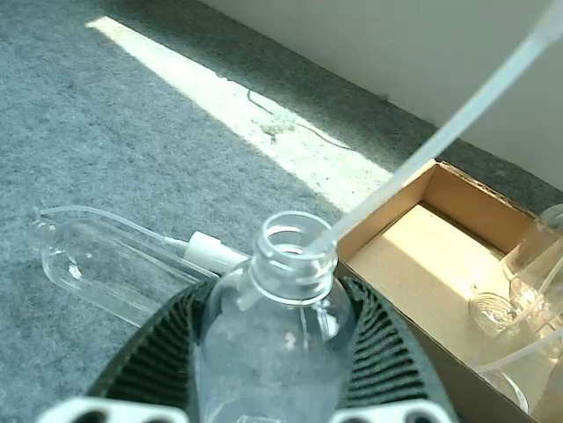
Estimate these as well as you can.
- Which is closer to the camera if you compare the box at x=423, y=256 and the upright open bottle at x=278, y=343?
- The upright open bottle is closest.
- Estimate, in the real 3D scene, the distance from point x=369, y=228 to the box at x=423, y=256. Measure in inches.
- It comes to 2.0 inches.
- What's the distance from my viewpoint to point x=520, y=248, in inches?
- Somewhere near 12.1 inches.
- Find the distance between point x=253, y=207 and the camera. Measure in inches.
- The camera is 12.0 inches from point x=253, y=207.
- Is it the case that point x=315, y=195 is closer to the camera than point x=274, y=376? Write 1 for yes and 0 for no.
- 0
- Let me know the depth of point x=369, y=228. Measure in inches.
- 11.0 inches, roughly.
- So is point x=230, y=293 further from the camera than 2 inches, would you say? Write 1 for yes and 0 for no.
- 1
- At what distance from the camera does point x=212, y=385 appear, in inches?
- About 4.0 inches from the camera.
